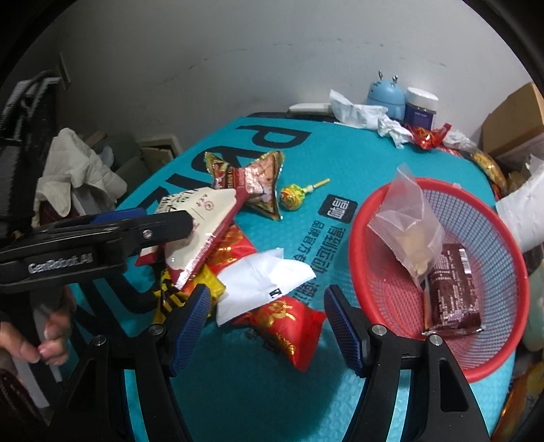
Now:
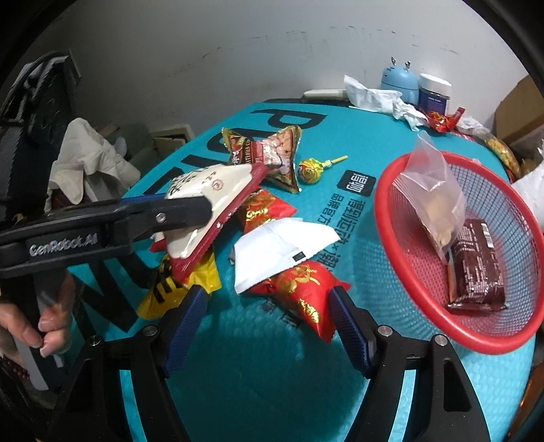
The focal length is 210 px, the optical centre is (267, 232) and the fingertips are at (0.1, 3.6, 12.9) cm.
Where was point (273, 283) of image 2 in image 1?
[252, 316]
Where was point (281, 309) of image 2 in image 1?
[262, 338]
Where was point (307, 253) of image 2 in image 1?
[283, 291]
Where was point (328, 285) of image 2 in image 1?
[303, 319]
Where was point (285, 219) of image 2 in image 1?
[264, 254]
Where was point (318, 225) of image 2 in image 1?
[294, 262]
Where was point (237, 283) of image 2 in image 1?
[220, 312]
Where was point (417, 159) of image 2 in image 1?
[395, 192]
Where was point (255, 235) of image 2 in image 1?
[236, 268]
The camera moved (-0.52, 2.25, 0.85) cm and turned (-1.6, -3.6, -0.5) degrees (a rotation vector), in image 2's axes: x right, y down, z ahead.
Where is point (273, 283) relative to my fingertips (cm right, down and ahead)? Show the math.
Same point in image 1: (252, 316)
Lens distortion: too large to triangulate
Depth by eye ≈ 13.1 cm
Right of the camera = (x − centre x) × depth / focal length = (273 − 267) × 13.1 / 210 = 0.4 cm
Down from the camera = (y − centre y) × depth / focal length = (283 − 232) × 13.1 / 210 = 3.2 cm
Offset = (right, down, depth) − fingertips = (0.4, 3.2, 13.1) − (0.1, 3.6, 12.9) = (0.3, -0.4, 0.2) cm
If I closed now, would that point be between the fingertips? yes
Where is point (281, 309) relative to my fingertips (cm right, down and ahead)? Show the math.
Same point in image 1: (262, 338)
Lens distortion: too large to triangulate
Depth by eye ≈ 14.6 cm
Right of the camera ≈ 1.0 cm
Down from the camera ≈ 5.7 cm
Offset = (right, down, depth) − fingertips = (1.0, 5.7, 14.6) − (0.1, 3.6, 12.9) = (0.9, 2.1, 1.7) cm
If I closed now, would that point be between the fingertips? no
